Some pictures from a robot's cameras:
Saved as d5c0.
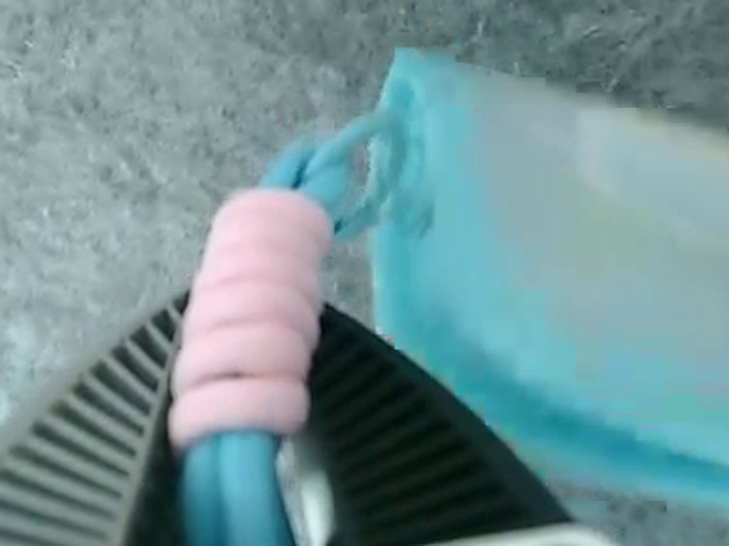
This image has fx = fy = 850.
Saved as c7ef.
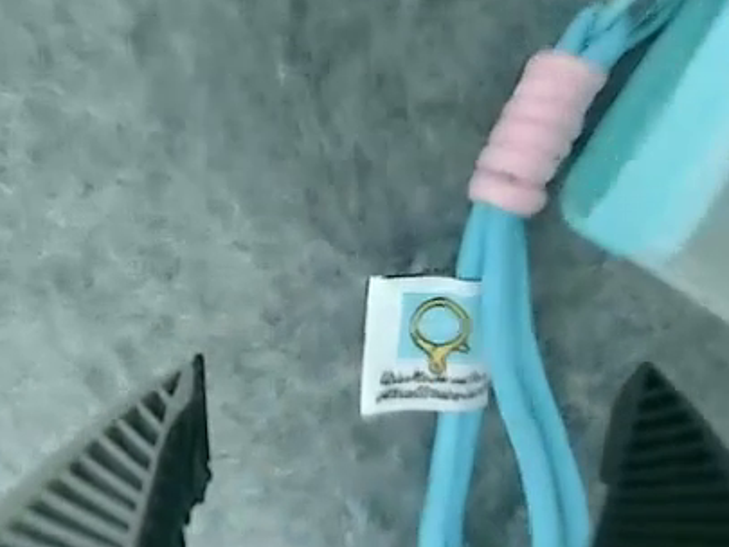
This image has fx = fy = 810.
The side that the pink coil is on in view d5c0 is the left.
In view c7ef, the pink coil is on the right.
